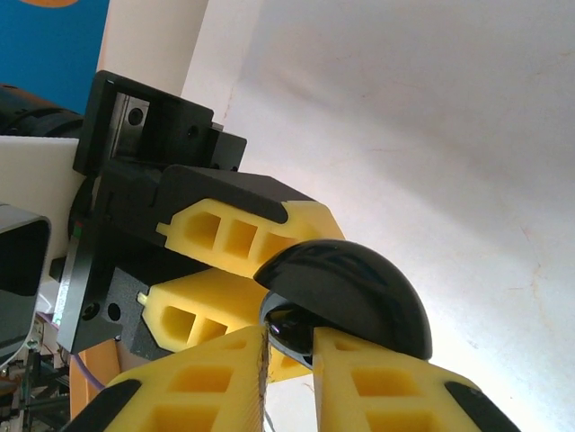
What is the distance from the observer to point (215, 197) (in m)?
0.104

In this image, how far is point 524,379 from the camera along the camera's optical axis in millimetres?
165

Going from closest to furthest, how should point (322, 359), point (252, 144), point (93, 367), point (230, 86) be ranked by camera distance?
1. point (322, 359)
2. point (252, 144)
3. point (230, 86)
4. point (93, 367)

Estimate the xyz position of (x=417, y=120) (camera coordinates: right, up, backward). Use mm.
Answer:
(86, 61, -228)

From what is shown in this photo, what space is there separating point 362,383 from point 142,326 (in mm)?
76

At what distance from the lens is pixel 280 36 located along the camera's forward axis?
14.72 inches

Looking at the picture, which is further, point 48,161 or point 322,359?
point 48,161

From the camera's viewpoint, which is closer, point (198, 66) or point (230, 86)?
point (230, 86)

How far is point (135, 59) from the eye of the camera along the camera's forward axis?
613 mm

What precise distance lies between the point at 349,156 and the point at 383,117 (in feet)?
0.125

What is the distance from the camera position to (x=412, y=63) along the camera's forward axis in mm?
236

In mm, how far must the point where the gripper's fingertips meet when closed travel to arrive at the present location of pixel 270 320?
9

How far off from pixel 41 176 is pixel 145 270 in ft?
0.141

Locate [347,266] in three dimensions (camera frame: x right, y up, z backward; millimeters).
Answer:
(14, -12, -80)

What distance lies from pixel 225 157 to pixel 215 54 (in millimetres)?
421

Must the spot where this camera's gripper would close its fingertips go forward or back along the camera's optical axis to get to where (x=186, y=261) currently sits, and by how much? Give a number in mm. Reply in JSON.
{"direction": "forward", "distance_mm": 42}

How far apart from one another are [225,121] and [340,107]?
212 mm

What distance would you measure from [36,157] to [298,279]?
8.8cm

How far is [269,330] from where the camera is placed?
0.099 metres

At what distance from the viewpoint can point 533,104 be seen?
0.175m

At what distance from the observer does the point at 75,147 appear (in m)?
0.115

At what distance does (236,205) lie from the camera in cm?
10.4

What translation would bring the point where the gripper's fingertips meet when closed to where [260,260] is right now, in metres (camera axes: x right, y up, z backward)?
(-0.009, 0.020, -0.012)

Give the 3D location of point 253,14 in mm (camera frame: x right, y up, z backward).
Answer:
(-38, 245, -430)

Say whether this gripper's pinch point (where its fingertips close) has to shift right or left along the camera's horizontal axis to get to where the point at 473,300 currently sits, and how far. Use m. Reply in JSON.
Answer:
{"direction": "right", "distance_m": 0.100}

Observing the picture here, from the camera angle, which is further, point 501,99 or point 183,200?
point 501,99

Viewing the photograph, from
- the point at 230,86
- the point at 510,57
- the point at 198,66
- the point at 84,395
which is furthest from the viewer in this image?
the point at 84,395
